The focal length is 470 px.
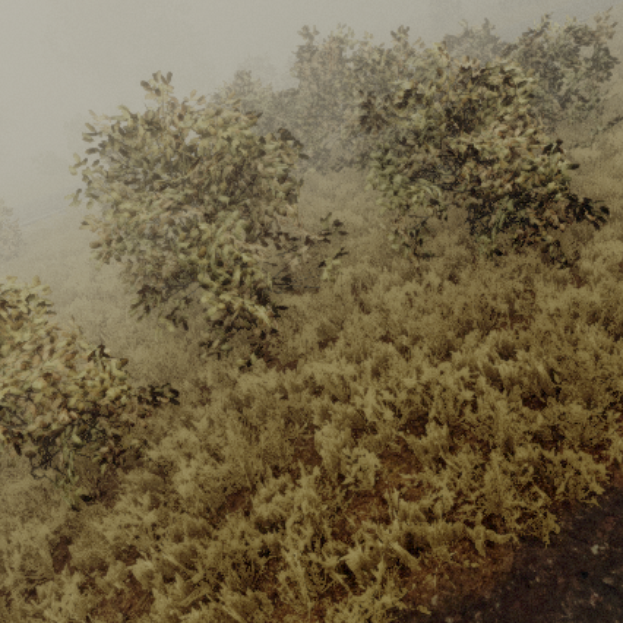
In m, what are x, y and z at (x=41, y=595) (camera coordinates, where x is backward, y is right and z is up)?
(-4.79, -2.52, -2.62)

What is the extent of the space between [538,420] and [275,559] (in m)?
2.63

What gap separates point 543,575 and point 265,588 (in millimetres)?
2201

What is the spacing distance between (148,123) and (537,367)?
5277 mm

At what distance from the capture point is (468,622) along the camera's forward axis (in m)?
3.58

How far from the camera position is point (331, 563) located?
386cm

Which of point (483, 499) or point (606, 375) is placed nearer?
point (483, 499)

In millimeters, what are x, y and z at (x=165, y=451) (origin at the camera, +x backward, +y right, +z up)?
(-5190, -1528, -1438)

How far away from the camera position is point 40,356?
204 inches

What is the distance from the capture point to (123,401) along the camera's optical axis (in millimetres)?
5240

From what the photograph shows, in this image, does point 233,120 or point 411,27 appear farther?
point 411,27

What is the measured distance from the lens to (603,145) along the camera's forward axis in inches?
325

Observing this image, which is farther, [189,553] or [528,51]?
[528,51]

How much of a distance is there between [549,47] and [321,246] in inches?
247

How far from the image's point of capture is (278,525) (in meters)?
4.36

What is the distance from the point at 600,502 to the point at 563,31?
29.2 ft

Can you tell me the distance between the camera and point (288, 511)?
4617 millimetres

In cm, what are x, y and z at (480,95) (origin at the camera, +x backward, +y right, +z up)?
(-585, 224, 287)

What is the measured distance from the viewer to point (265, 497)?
15.8ft

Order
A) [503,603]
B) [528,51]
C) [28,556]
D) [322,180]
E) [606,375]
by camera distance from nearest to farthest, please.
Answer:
[503,603] → [606,375] → [28,556] → [528,51] → [322,180]

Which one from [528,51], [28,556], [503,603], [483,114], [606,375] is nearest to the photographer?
[503,603]

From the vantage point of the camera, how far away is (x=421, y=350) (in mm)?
5683

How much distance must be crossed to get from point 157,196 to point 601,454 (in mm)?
5592
